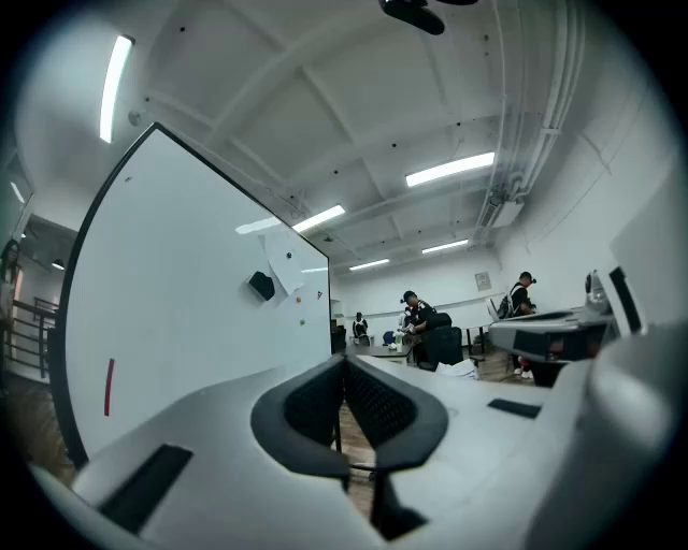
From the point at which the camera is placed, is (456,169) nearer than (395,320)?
Yes

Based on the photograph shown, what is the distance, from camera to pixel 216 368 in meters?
0.37

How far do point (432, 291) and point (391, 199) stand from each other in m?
3.46

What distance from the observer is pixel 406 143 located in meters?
2.14

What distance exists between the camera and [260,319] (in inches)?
23.00

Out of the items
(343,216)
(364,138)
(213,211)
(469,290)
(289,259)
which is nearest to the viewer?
(213,211)

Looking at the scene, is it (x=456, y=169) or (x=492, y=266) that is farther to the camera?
(x=492, y=266)

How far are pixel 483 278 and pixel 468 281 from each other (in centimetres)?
52.3

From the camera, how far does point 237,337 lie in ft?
1.54

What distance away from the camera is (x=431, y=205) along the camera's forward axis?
3.41 meters

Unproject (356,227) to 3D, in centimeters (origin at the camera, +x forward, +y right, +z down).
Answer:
(419.0, 33.5, -125.6)

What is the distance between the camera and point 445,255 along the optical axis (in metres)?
5.06

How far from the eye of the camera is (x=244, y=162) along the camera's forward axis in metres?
2.31

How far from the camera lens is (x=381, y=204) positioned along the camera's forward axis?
3279 millimetres

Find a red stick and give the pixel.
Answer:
(109, 384)

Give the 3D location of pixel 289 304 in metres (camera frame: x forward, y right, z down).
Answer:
(0.766, -0.264, 0.148)

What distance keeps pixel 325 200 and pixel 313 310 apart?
308.3cm

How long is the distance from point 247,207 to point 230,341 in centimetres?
51.4
